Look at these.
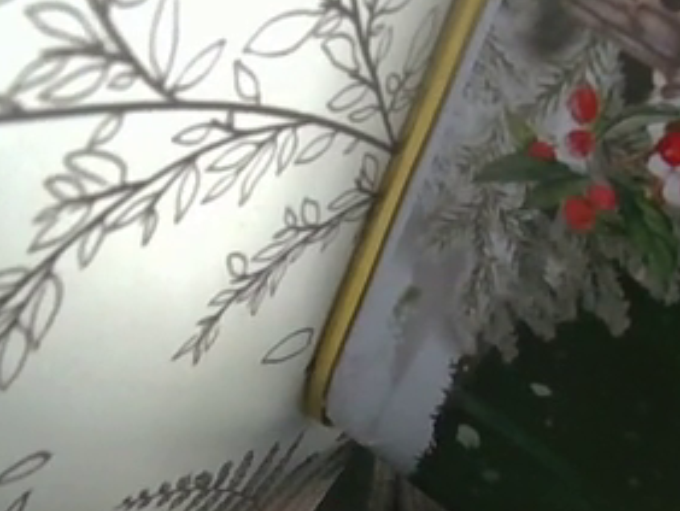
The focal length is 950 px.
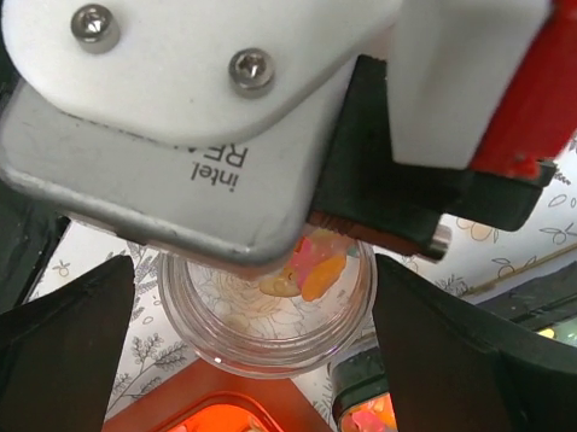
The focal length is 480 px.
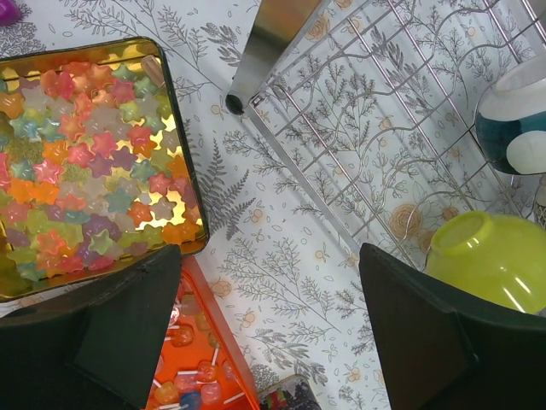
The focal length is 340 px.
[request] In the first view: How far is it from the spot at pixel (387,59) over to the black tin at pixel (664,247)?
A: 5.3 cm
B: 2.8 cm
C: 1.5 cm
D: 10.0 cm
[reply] B
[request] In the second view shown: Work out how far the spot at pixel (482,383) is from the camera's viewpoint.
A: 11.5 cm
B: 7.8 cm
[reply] B
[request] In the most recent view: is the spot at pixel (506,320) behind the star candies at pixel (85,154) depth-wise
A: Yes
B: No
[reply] B
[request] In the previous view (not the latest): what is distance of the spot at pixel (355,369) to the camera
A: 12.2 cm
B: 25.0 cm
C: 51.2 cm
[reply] B
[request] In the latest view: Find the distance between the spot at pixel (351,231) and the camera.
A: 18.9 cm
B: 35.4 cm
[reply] B
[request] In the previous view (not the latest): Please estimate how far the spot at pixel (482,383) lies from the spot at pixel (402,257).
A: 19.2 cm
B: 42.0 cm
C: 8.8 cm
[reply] A
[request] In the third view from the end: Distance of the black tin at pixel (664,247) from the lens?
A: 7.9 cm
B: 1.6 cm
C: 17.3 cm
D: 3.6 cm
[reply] A
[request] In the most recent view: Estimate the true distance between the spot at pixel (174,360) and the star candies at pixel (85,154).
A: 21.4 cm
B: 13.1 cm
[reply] A
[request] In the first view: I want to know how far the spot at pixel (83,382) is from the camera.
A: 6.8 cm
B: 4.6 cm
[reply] A
